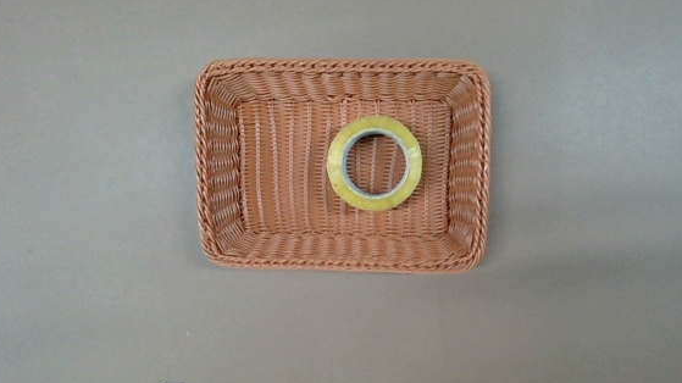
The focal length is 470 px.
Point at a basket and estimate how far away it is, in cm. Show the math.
Location: (270, 115)
Edge pixels: (197, 165), (488, 165)
Size in the image = 488 - 197 = 291 px
Real size ≈ 34.4 cm
Depth = focal length × real size / size in the image = 470 × 34.4 / 291 = 55.6 cm
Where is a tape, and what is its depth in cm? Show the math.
Location: (361, 127)
Edge pixels: (327, 163), (421, 163)
Size in the image = 421 - 327 = 94 px
Real size ≈ 11.2 cm
Depth = focal length × real size / size in the image = 470 × 11.2 / 94 = 56.0 cm
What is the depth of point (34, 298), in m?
0.66
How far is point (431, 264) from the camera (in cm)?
56.8
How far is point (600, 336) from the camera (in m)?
0.63
